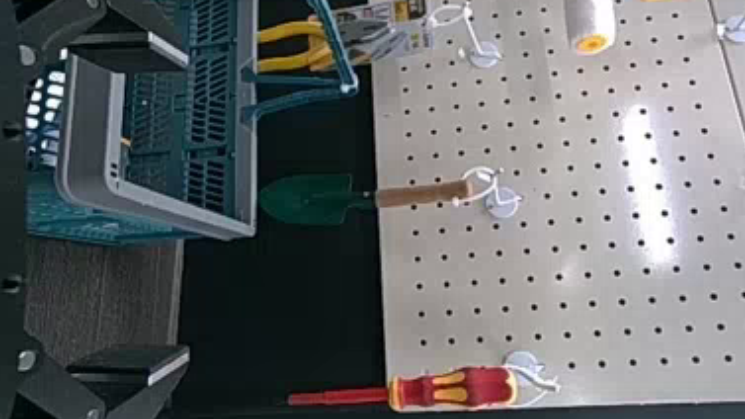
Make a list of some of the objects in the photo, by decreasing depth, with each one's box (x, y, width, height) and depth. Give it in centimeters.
- white hook: [427, 2, 77, 67]; 51.1 cm
- white hook: [453, 166, 71, 53]; 46.4 cm
- yellow pliers: [259, 20, 132, 53]; 45.8 cm
- white hook: [504, 352, 57, 57]; 42.5 cm
- green garden trowel: [259, 174, 213, 51]; 42.2 cm
- red yellow screwdriver: [289, 368, 231, 43]; 33.8 cm

